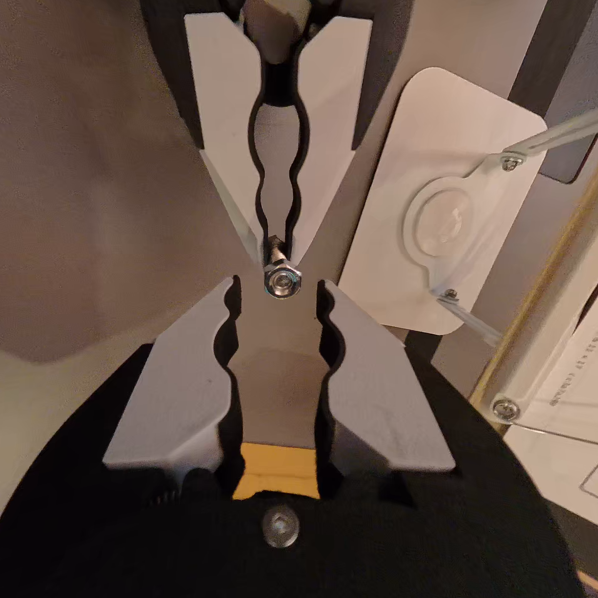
The distance from the camera to the nut seen at [282, 282] is 5.6 inches.
Straight-line distance, the bolt seen at [273, 253] to point [276, 311]: 6.2 inches.
Relative to the camera, the bolt seen at [273, 253] sits at a depth of 6.1 inches.
Measured from the camera, point [179, 339] is 3.7 inches away.
The distance between the lens and point [391, 483] is 2.5 inches.
Going straight from point [590, 471] to the nut seen at [282, 282] covers 7.3 inches.
Between point [531, 277] and point [501, 342], the greater distance from the camera belongs to point [531, 277].
From the lens, point [590, 471] is about 6.5 inches away.
